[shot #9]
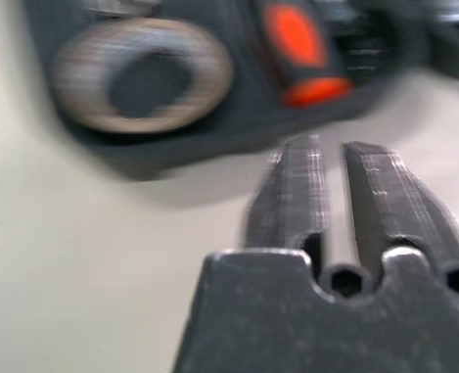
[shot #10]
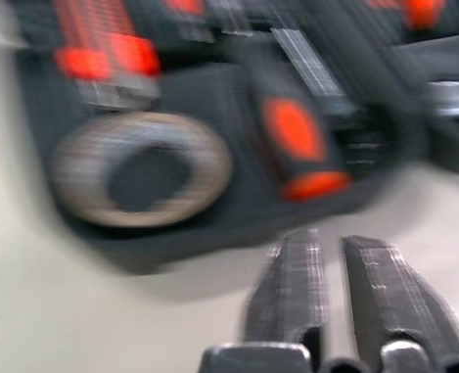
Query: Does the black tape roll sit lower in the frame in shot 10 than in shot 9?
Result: yes
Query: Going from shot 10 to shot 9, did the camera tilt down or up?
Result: down
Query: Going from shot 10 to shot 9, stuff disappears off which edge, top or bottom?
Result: top
